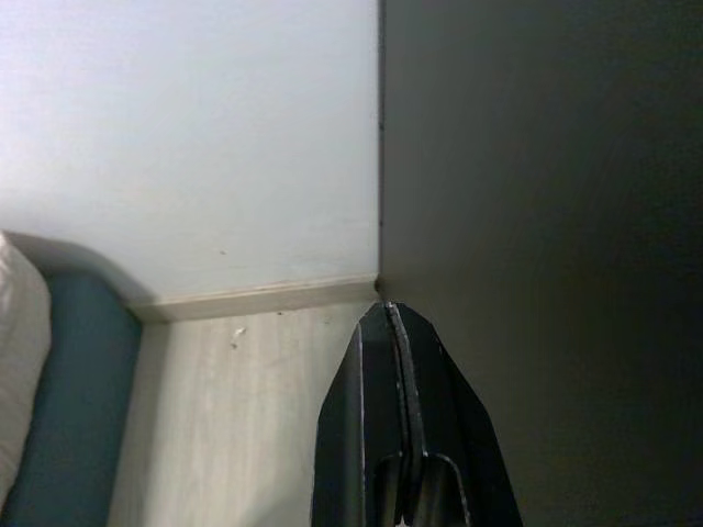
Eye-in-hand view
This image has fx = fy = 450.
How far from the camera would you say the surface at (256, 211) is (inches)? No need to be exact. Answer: 28 inches from the camera.
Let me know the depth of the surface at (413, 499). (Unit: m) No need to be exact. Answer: It's 0.07 meters away.
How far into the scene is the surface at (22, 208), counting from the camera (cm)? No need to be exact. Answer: 65 centimeters.
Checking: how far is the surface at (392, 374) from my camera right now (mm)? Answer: Around 80 millimeters.
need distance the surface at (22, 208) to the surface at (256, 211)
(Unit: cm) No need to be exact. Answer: Roughly 33 centimeters.
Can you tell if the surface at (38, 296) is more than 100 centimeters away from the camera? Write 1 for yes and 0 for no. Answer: 0
